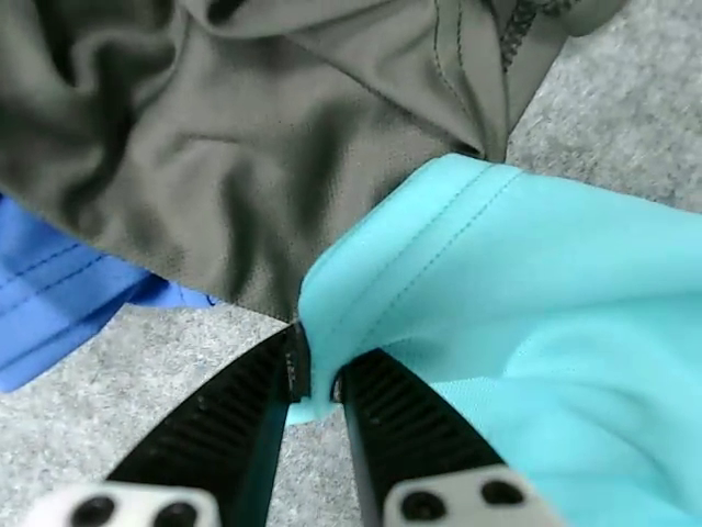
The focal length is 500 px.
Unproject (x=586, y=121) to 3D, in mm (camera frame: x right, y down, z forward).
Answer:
(74, -40, 150)

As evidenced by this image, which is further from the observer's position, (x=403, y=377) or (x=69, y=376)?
(x=69, y=376)

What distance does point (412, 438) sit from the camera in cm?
8.9

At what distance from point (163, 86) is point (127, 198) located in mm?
31

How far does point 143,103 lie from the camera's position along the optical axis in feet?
0.42

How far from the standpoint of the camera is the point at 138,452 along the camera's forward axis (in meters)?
0.09

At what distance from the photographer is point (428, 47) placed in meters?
0.13

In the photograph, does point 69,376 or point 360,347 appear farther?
point 69,376

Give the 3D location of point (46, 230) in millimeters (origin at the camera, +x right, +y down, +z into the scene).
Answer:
(-71, -6, 122)

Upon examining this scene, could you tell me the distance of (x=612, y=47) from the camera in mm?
142

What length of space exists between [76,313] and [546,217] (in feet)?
0.39

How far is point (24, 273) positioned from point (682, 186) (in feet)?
0.62

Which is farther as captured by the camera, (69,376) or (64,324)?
(69,376)

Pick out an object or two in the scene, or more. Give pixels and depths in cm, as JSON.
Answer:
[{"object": "dark olive shirt", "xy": [252, 143], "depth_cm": 13.2}, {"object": "teal shirt", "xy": [527, 298], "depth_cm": 12.4}]

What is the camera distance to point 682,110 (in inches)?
5.89

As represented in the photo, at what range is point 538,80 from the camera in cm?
14.3

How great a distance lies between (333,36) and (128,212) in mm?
70

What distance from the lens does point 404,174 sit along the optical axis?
0.15 metres
